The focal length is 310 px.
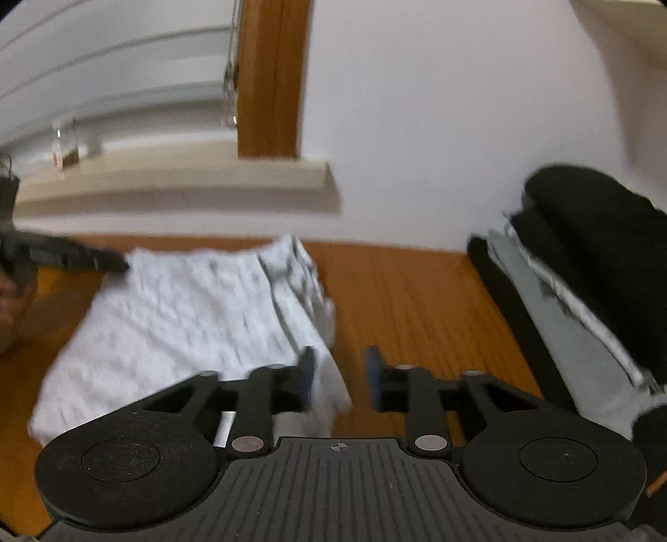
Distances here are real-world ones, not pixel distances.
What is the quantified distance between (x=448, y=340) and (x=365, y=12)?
39.6 centimetres

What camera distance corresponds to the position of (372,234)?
45.1cm

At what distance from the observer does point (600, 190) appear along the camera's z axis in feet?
0.99

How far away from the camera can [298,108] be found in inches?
13.13

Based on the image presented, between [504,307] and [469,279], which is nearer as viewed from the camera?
[504,307]

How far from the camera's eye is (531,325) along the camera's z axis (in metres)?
0.32

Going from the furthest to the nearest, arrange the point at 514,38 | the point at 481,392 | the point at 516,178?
the point at 516,178 → the point at 514,38 → the point at 481,392

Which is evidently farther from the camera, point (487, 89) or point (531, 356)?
point (487, 89)

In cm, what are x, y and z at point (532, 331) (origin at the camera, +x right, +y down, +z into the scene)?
(22.0, 6.0, 30.9)

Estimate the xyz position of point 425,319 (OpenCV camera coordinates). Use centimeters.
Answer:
(9.4, 4.5, 33.9)

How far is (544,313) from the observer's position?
317 mm

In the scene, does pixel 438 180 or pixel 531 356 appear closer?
pixel 531 356

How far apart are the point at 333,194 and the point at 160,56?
357 millimetres

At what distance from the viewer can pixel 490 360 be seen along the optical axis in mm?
293

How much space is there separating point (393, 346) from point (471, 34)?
0.40 meters

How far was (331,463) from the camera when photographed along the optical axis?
0.172 ft

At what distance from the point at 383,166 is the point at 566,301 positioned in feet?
0.97

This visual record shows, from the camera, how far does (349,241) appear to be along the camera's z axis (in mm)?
455

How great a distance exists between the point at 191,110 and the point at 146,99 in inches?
3.13

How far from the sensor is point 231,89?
356 mm

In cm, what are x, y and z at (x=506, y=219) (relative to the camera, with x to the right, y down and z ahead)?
(26.7, -9.7, 44.9)

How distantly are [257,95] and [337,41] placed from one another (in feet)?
0.39

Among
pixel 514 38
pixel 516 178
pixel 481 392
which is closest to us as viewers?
pixel 481 392
